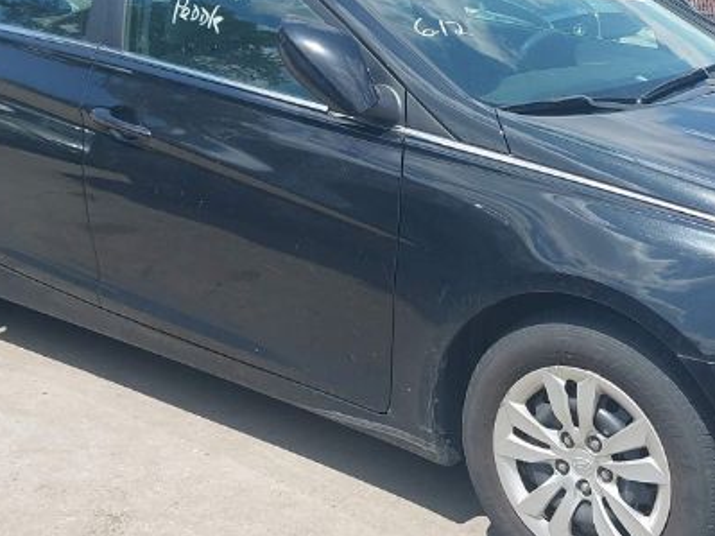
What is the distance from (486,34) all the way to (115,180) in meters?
1.25

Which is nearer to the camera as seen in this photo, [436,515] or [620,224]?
[620,224]

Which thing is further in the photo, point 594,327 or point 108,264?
point 108,264

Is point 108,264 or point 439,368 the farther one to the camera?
point 108,264

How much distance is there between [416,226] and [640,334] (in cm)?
68

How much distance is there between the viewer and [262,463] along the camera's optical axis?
403 centimetres

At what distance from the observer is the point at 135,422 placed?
4.32 meters

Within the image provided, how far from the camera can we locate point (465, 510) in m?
3.75

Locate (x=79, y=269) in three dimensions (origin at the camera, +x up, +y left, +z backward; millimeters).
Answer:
(-5, 908, -4341)

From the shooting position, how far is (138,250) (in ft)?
13.5

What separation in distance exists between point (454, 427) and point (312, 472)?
2.14 ft

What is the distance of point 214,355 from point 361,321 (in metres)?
0.65

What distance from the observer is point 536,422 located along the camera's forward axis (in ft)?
10.6

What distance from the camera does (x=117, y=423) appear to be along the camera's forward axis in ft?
14.2

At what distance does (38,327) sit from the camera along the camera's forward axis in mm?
5193

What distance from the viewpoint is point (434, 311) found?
3360 mm

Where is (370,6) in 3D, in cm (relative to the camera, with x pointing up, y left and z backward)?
(74, -4, -364)

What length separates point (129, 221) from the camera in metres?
4.10

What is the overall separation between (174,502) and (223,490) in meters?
0.15

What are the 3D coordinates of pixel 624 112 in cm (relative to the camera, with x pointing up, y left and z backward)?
(43, -73, -348)

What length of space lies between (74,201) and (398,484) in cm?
140
